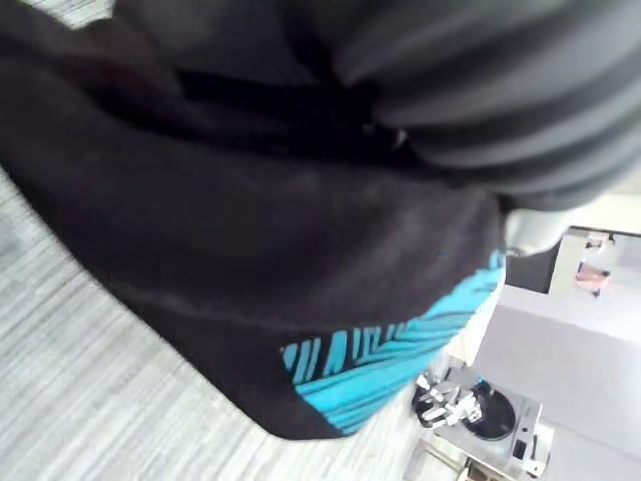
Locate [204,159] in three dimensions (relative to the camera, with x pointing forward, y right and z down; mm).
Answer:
(52, -21, -15)

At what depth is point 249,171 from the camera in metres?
0.05

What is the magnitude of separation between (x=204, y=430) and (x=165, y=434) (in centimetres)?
10.8

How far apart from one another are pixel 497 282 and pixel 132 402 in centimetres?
92.3

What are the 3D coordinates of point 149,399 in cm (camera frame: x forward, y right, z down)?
(77.4, -45.7, 38.2)

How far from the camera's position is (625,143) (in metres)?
0.05

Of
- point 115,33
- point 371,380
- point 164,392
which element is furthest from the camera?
point 164,392

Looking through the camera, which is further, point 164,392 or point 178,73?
point 164,392

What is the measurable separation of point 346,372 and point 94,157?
5.9 centimetres

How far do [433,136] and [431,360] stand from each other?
0.06 metres

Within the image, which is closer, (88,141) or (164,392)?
(88,141)

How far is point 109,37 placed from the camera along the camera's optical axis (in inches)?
1.83

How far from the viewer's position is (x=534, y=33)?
4.4cm

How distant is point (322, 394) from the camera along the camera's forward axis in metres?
0.07

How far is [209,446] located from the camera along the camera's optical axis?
89.8 centimetres

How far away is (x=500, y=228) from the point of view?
0.06 meters

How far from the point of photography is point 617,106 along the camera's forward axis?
0.05 m

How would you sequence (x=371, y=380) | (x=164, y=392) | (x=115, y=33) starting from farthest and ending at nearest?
1. (x=164, y=392)
2. (x=371, y=380)
3. (x=115, y=33)

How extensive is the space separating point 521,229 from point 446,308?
0.03 meters

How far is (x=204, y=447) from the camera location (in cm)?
88.8

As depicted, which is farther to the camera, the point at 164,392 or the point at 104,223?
the point at 164,392

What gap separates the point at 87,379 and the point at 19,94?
2.732 feet

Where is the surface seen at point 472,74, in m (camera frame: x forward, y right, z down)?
(0.051, 0.024, -0.029)
